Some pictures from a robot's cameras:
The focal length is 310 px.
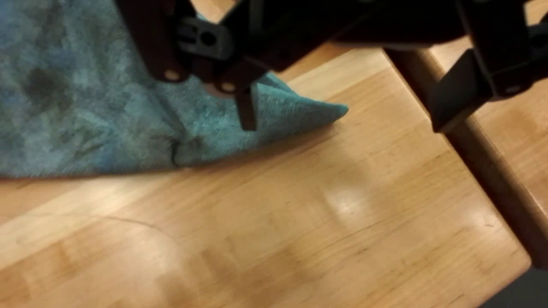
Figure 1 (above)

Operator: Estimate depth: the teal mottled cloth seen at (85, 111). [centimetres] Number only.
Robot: 20.1
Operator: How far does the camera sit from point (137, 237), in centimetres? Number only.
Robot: 18.9
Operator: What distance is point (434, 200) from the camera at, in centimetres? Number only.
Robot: 20.3
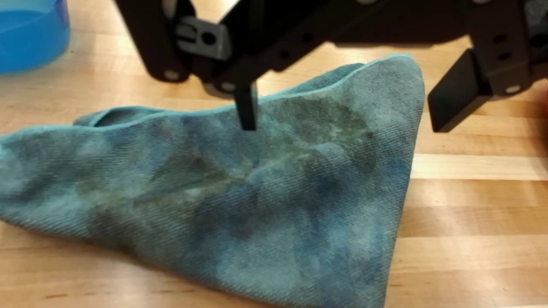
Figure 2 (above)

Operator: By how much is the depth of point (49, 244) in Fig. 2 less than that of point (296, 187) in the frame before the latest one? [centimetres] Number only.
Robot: 4.1
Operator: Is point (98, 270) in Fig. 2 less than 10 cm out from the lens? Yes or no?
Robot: No
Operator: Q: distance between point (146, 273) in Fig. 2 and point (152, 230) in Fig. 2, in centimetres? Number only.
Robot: 2.6
